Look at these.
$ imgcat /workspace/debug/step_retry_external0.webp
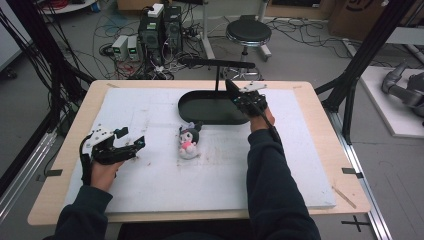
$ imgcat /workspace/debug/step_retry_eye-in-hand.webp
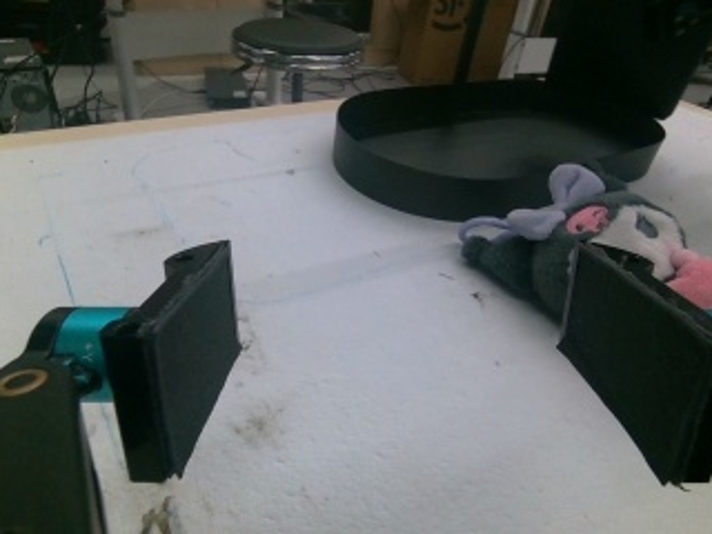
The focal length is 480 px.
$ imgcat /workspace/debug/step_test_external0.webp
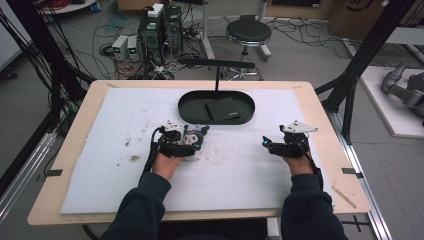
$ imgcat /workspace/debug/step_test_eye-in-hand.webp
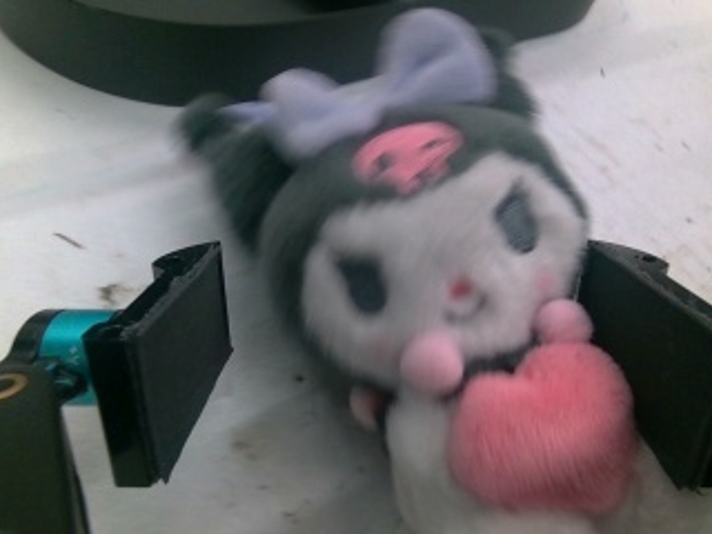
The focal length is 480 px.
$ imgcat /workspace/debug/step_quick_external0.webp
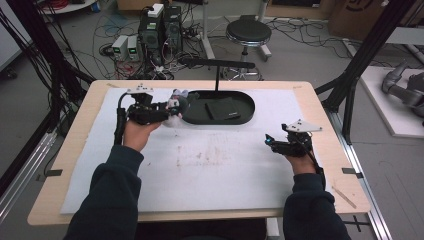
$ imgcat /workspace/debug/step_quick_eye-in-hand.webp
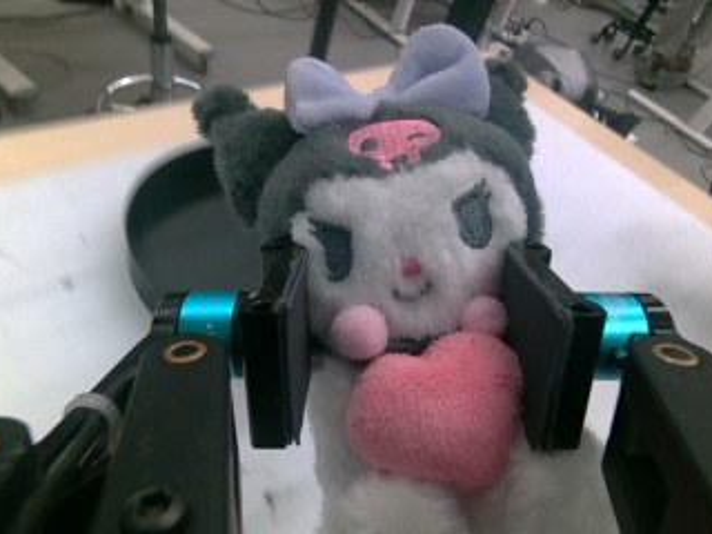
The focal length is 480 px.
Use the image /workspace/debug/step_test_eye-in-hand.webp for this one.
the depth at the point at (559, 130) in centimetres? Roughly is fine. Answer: Depth: 19cm.
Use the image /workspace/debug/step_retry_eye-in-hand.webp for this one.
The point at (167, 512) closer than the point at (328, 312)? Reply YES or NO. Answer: YES
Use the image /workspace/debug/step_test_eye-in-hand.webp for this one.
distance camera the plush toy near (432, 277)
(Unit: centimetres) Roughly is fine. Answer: It's 8cm away.
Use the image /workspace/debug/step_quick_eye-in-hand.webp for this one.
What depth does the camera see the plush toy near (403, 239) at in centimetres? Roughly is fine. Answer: Maybe 10cm.
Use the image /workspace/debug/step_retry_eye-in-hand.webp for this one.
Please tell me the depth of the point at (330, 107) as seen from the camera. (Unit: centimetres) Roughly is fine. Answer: Somewhere near 44cm.
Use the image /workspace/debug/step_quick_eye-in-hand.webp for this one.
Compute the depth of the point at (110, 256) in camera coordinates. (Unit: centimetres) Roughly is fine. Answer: I'd say 28cm.
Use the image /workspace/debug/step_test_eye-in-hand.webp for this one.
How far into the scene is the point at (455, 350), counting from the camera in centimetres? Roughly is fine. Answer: Looks like 8cm.
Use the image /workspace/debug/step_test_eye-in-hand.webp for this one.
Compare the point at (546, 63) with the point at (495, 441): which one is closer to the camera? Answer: The point at (495, 441) is nearer.
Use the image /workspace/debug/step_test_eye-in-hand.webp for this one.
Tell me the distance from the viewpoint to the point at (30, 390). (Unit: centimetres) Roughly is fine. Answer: Approximately 6cm.
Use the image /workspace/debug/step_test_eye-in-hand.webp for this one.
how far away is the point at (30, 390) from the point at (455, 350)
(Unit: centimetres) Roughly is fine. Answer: About 6cm apart.
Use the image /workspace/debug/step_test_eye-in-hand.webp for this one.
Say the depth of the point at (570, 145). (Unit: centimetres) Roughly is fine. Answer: 19cm or so.
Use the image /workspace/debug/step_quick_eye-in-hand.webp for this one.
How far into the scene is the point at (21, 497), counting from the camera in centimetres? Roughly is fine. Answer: Roughly 5cm.
